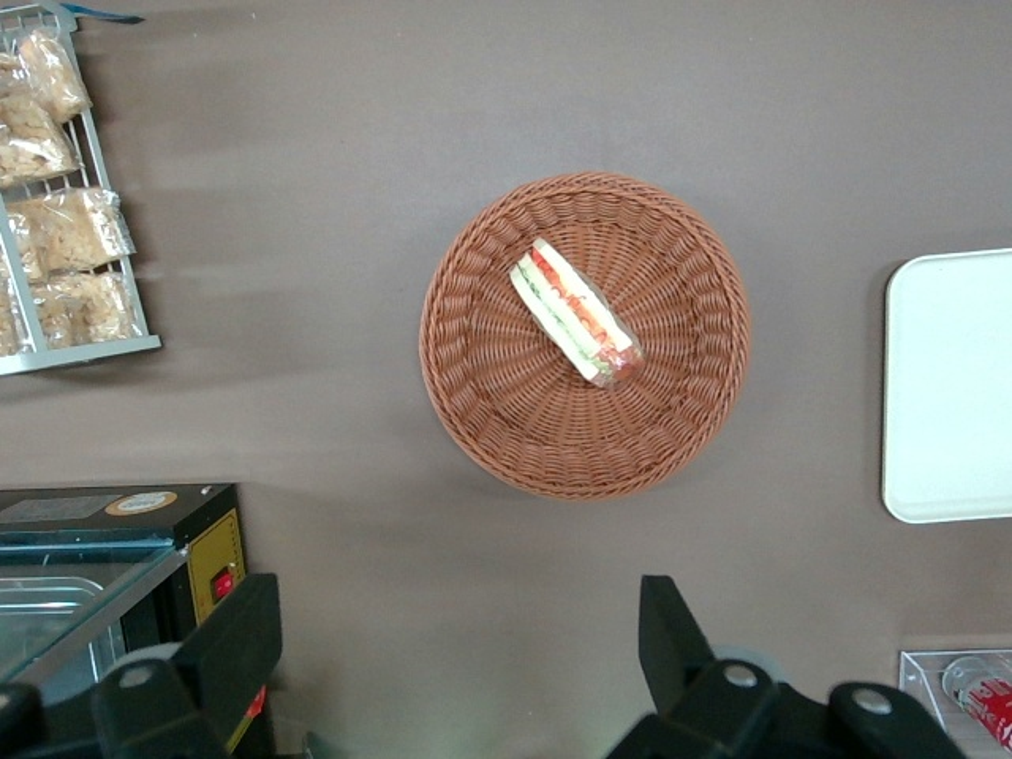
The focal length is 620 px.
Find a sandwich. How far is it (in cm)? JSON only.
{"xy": [573, 312], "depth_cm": 50.3}
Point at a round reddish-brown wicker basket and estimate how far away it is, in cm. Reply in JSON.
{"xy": [459, 326], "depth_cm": 58.5}
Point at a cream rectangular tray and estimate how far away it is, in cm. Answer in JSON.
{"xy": [949, 389], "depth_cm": 59.7}
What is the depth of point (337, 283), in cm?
60.3
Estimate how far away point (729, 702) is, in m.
0.097
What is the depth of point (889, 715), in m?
0.092
